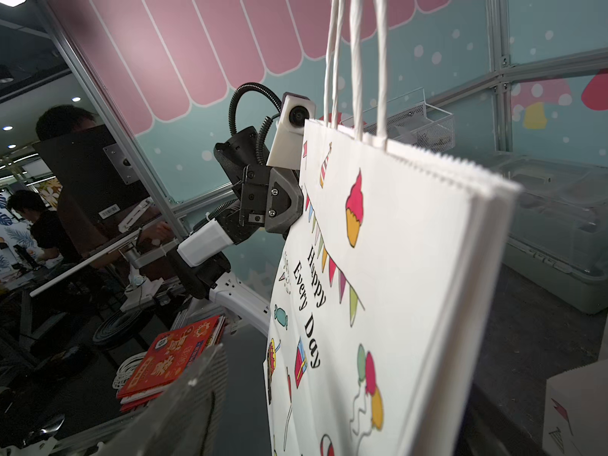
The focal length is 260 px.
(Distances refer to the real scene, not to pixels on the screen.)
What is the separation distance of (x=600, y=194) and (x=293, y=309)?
63.6 cm

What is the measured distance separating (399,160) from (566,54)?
2.670ft

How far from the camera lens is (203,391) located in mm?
85

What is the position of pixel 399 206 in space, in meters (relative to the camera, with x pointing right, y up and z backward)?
(0.023, 0.005, -0.059)

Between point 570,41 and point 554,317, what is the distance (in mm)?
561

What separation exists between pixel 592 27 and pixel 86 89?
1.113 meters

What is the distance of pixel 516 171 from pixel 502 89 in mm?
248

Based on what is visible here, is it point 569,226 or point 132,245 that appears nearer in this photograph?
point 569,226

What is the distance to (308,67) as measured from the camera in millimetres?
665

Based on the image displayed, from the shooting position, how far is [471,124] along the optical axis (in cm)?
74.4

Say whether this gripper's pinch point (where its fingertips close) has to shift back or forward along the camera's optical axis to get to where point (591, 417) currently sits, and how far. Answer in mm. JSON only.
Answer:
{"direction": "forward", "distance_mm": 99}

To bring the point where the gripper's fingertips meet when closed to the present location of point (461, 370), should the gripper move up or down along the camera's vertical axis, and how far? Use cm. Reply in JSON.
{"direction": "up", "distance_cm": 2.3}

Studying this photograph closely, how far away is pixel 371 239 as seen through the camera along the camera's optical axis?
73 millimetres

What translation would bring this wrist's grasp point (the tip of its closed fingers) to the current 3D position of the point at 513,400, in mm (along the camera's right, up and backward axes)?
(363, -236, -337)

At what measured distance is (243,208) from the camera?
0.306 metres

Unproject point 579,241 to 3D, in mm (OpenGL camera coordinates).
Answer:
(511, -24, -438)

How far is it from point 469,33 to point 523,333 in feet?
2.366

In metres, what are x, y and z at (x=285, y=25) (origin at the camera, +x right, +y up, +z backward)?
(-0.045, 0.472, -0.628)

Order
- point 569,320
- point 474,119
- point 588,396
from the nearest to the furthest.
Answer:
point 588,396, point 569,320, point 474,119

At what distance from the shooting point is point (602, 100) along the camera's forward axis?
49.6 cm

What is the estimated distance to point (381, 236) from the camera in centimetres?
6.7

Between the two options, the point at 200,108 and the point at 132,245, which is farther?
the point at 132,245

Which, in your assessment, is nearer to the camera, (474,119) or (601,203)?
(601,203)

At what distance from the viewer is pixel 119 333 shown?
148.1 cm

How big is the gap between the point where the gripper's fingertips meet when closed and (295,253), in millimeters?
99

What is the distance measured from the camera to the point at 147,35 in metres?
0.616

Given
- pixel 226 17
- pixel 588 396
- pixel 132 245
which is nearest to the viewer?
pixel 588 396
